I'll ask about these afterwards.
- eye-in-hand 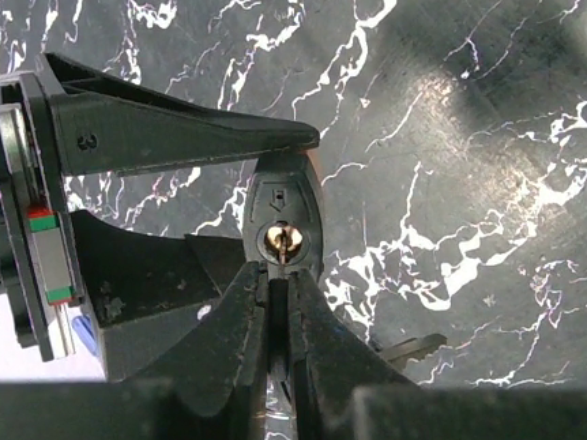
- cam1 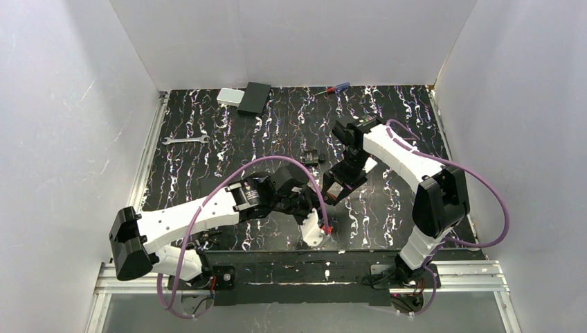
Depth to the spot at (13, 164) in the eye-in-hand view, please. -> Looks like 160 mm.
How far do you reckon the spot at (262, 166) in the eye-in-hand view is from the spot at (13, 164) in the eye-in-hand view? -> It's about 70 mm.
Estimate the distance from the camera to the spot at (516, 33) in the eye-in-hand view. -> Approximately 273 mm.
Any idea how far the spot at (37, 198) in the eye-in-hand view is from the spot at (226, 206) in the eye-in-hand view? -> Estimated: 303 mm.
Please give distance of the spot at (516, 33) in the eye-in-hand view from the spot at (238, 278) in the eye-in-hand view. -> roughly 211 mm
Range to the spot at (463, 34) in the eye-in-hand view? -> Looks like 291 mm.
